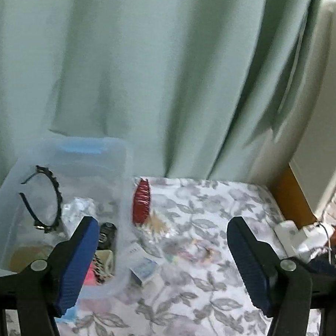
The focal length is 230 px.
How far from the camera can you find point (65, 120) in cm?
45.7

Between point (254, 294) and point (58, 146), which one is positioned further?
point (58, 146)

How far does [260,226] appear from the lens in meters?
0.521

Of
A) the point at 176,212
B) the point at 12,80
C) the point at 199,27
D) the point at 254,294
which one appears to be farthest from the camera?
the point at 176,212

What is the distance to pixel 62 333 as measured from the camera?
0.874 ft

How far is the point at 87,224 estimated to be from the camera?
10.5 cm

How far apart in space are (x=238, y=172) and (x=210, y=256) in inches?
10.57

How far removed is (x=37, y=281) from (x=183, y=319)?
0.352m

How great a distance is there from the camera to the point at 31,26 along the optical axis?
0.282 metres

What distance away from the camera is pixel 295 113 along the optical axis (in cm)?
48.0

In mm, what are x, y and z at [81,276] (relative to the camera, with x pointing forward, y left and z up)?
(84, 36, -47)

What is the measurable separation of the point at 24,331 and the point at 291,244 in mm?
535

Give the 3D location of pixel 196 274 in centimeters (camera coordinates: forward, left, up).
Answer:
(40.4, -5.6, -20.6)

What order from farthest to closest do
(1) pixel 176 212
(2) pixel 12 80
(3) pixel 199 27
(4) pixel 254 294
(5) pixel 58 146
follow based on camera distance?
(1) pixel 176 212 → (5) pixel 58 146 → (3) pixel 199 27 → (2) pixel 12 80 → (4) pixel 254 294

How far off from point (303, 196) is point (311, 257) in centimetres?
15.8

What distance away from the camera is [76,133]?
0.481 meters

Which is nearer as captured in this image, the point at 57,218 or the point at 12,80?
the point at 12,80

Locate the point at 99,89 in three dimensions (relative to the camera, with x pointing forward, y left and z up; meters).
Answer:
(0.402, 0.130, 0.150)

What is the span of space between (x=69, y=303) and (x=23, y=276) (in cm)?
2.0

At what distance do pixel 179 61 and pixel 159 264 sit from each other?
40.3 cm

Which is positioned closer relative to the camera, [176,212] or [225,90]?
[225,90]

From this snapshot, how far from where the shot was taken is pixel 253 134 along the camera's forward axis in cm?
51.3

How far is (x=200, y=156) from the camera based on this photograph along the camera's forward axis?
54.5cm
